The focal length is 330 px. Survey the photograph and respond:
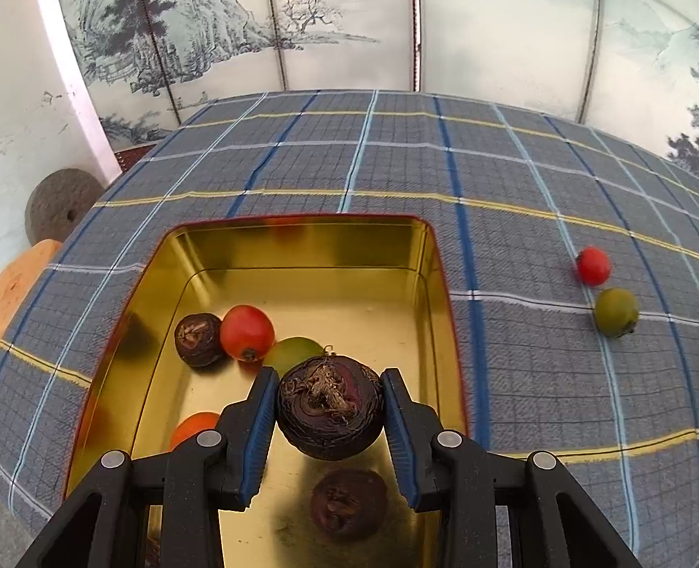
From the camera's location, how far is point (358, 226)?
200mm

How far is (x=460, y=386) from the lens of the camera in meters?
0.125

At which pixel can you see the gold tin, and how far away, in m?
(438, 271), 0.168 m

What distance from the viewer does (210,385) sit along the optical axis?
0.179 m

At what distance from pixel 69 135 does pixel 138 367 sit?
1.656 m

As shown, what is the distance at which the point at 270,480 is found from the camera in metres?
0.143

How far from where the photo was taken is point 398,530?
0.409 feet

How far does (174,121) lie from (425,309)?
4.594 ft

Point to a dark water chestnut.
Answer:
[330,413]

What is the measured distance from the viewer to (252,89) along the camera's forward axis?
1.000 meters

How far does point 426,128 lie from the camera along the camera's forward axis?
39.3 centimetres

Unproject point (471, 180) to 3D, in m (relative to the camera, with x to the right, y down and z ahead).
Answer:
(0.126, -0.106, 0.308)

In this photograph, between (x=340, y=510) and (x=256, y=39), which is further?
(x=256, y=39)

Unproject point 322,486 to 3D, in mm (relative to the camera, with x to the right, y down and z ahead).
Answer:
(-11, 91, 127)

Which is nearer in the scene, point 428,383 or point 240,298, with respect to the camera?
point 428,383

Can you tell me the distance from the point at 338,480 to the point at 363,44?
3.213ft

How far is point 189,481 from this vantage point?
0.177ft

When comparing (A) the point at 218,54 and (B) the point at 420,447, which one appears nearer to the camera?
(B) the point at 420,447

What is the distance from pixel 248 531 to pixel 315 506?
0.044 m
